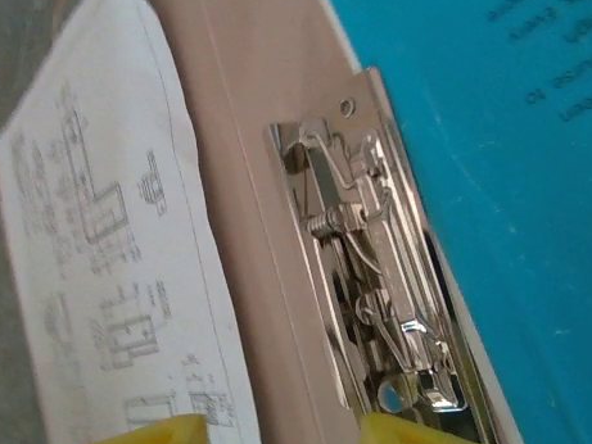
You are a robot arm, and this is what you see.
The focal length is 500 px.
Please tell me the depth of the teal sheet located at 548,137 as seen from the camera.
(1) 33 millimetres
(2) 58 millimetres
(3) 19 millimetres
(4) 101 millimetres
4
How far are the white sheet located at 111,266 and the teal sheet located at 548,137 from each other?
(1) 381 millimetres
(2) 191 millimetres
2
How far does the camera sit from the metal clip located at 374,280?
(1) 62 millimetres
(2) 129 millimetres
2
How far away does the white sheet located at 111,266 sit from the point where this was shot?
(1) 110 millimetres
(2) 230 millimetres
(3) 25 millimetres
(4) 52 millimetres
2
